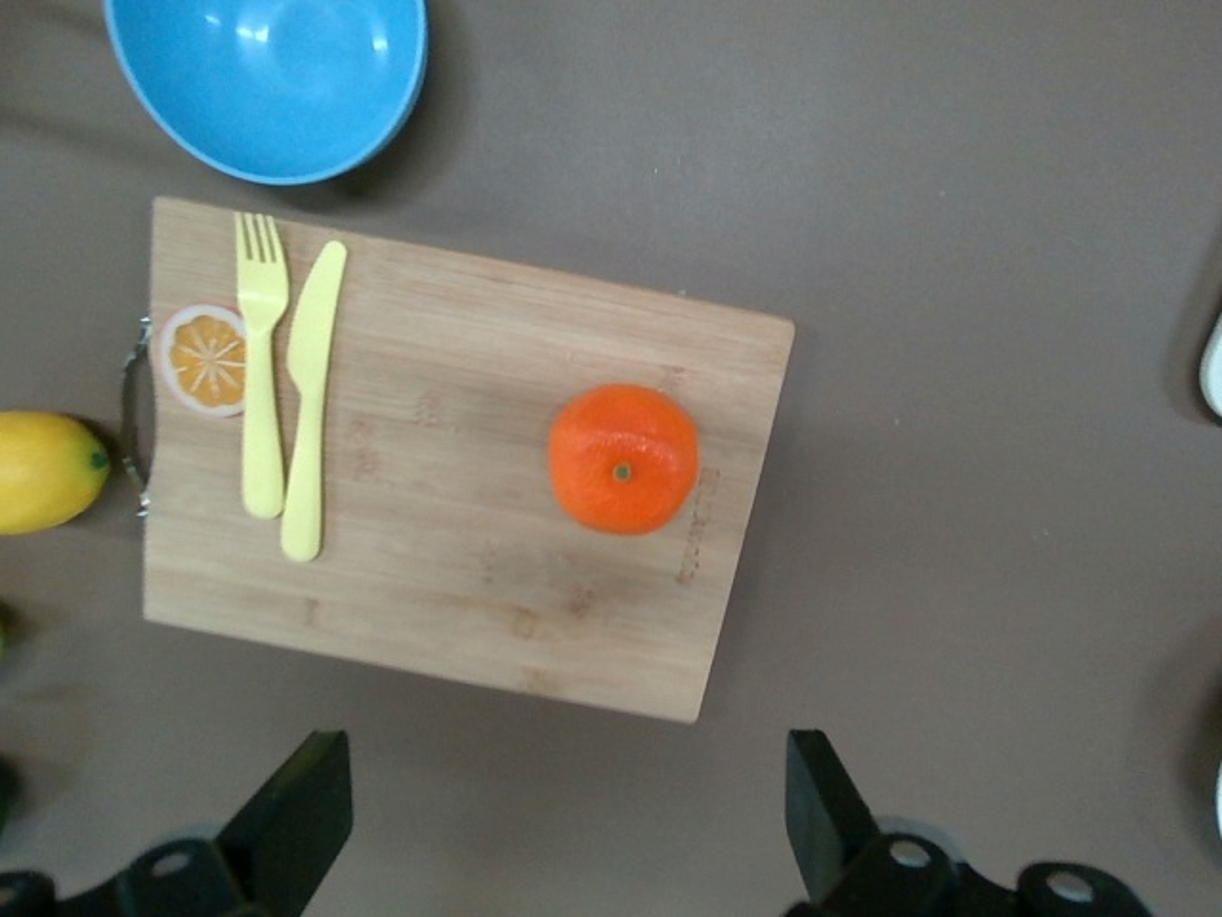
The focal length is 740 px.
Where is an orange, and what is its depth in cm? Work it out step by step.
Pixel: (621, 444)
Edge pixels: (548, 459), (697, 459)
Apparent span = 697 − 548 = 149 px
True span ≈ 7.0 cm
Depth = focal length × true span ÷ apparent span = 740 × 7.0 ÷ 149 = 34.8 cm
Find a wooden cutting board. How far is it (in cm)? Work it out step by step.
Pixel: (451, 572)
Edge pixels: (156, 408), (746, 523)
Apparent span = √((746 − 156)² + (523 − 408)²) = 601 px
True span ≈ 32.5 cm
Depth = focal length × true span ÷ apparent span = 740 × 32.5 ÷ 601 = 40.0 cm
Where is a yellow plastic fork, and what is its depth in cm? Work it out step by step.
Pixel: (260, 256)
Edge pixels: (260, 214), (269, 515)
Apparent span = √((269 − 260)² + (515 − 214)²) = 301 px
True span ≈ 15.7 cm
Depth = focal length × true span ÷ apparent span = 740 × 15.7 ÷ 301 = 38.6 cm
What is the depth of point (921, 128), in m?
0.36
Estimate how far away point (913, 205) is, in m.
0.37
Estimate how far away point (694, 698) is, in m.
0.43
